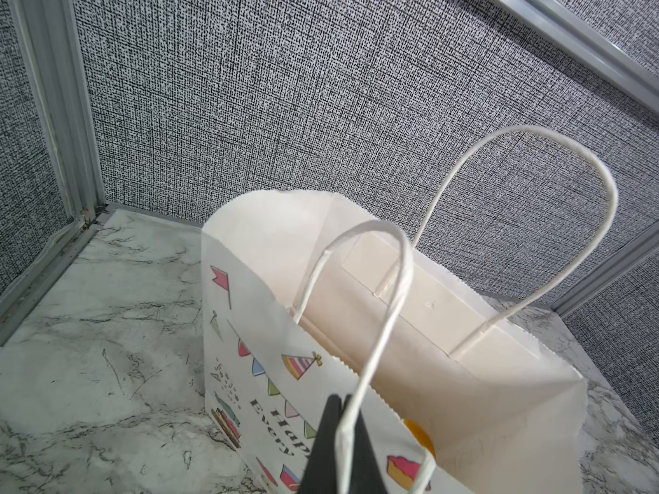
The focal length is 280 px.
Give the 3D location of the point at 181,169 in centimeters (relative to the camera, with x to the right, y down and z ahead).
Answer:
(-24.8, -12.2, 46.6)

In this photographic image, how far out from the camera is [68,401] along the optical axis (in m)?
0.277

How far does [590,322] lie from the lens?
28.58 inches

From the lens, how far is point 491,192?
22.03 inches

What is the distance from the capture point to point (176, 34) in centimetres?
35.9

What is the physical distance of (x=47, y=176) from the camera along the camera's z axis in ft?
1.282

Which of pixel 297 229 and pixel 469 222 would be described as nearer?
pixel 297 229

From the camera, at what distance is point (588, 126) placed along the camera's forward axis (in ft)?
1.635

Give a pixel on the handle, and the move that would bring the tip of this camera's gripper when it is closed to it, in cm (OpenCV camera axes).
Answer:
(379, 342), offset (1.7, -1.8, 0.7)

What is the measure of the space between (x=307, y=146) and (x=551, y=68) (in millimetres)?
403

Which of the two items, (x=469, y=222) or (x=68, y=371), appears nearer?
(x=68, y=371)

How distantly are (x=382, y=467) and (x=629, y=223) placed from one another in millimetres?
903

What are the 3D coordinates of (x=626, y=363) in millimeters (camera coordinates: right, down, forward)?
(720, 264, 650)

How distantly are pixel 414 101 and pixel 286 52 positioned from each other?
20.5cm

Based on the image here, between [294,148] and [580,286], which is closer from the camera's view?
[294,148]

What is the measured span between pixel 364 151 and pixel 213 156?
251 millimetres

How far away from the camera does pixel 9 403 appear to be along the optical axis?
261 millimetres

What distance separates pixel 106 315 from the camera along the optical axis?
0.344 m
